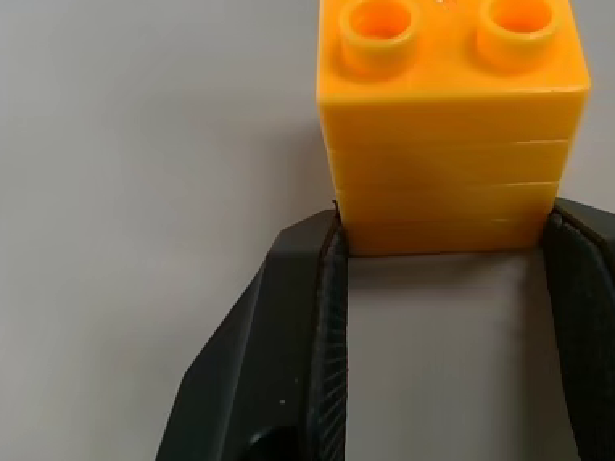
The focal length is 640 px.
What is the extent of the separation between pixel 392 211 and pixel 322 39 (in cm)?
2.9

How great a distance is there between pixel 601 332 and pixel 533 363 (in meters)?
0.012

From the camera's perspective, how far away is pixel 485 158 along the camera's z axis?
0.273 feet

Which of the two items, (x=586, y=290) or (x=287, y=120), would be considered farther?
(x=287, y=120)

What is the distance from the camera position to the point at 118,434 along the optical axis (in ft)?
0.298

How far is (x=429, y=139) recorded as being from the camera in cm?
8.1

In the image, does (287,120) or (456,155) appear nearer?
(456,155)

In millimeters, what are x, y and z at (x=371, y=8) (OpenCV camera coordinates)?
(8, -28, 79)

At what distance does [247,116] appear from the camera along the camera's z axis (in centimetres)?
11.3

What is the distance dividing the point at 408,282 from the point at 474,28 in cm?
3.9

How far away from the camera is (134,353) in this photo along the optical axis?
0.096 meters

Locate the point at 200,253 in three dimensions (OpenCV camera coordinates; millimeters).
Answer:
(-16, 3, 101)

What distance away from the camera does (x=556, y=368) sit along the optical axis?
0.085 meters

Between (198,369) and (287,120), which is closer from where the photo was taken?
(198,369)

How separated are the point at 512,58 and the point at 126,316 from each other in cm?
6.7

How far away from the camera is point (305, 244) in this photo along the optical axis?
0.298ft

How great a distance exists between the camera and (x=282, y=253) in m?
0.089

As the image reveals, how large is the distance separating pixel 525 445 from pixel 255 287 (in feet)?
0.135

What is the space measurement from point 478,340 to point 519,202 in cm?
2.2

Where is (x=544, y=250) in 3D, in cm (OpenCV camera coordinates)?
(3.6, 0.3, 9.4)

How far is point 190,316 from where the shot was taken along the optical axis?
0.314 feet
